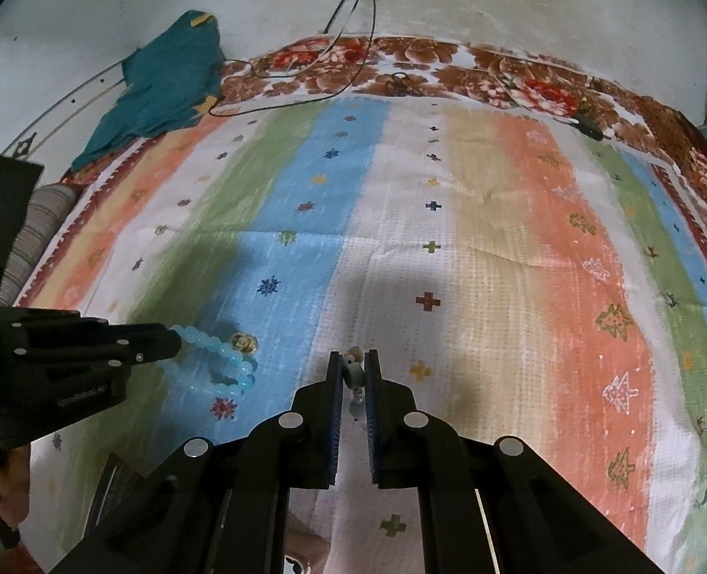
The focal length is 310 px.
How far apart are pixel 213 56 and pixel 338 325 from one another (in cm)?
95.6

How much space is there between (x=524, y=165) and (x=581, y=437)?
0.348 meters

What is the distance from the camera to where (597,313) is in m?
0.215

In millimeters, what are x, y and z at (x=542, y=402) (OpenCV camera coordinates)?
(140, 85, 183)

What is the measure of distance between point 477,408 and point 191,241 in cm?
33.2

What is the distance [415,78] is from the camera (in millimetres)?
552

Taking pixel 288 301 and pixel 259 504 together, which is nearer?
pixel 259 504

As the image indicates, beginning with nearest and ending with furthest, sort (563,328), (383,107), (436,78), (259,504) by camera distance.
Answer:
(259,504) < (563,328) < (383,107) < (436,78)

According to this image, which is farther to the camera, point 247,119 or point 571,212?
point 247,119

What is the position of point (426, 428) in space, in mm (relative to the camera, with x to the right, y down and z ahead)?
(19, 38, 73)

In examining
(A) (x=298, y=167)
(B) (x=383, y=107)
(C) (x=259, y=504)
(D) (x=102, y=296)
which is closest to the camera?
(C) (x=259, y=504)

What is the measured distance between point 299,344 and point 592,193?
16.73 inches

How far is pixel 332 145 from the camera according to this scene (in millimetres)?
407

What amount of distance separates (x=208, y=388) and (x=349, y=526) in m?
0.147

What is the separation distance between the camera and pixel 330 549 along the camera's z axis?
0.452ft

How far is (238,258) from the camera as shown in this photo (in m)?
0.293

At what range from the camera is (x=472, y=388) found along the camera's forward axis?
0.196m

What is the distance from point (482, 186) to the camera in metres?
0.328

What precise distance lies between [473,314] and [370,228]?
0.426ft

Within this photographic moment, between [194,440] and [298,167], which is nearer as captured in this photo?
[194,440]

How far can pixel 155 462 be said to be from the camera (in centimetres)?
17.3

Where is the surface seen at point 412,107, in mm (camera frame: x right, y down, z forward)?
(105, -328, 480)

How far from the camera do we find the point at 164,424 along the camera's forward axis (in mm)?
193
